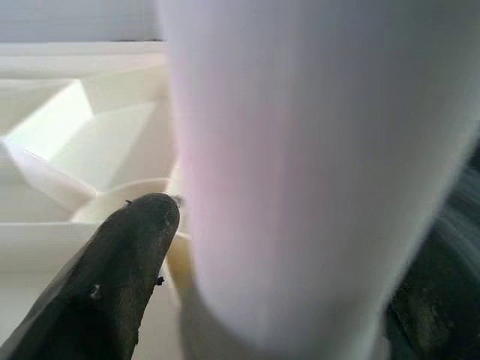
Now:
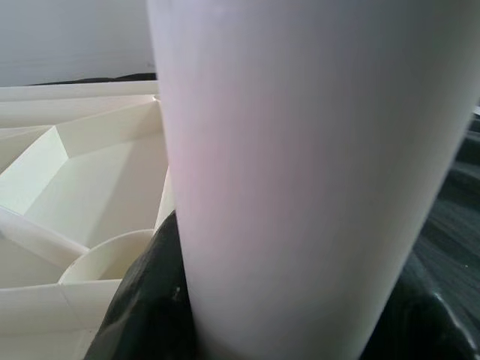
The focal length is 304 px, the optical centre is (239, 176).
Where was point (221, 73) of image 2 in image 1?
out of view
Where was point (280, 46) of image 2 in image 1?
out of view
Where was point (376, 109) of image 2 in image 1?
out of view
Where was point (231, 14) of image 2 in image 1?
out of view
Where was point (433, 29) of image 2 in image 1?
out of view
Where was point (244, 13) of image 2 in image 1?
out of view
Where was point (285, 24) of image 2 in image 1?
out of view
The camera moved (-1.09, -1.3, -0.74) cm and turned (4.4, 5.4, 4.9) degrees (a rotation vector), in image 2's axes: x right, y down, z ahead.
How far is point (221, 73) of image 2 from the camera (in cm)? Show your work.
Match in image 1: out of view, so can't triangulate
Depth by eye ≈ 4.4 cm
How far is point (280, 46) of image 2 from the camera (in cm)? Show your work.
Match in image 1: out of view, so can't triangulate
Depth by eye ≈ 4.1 cm
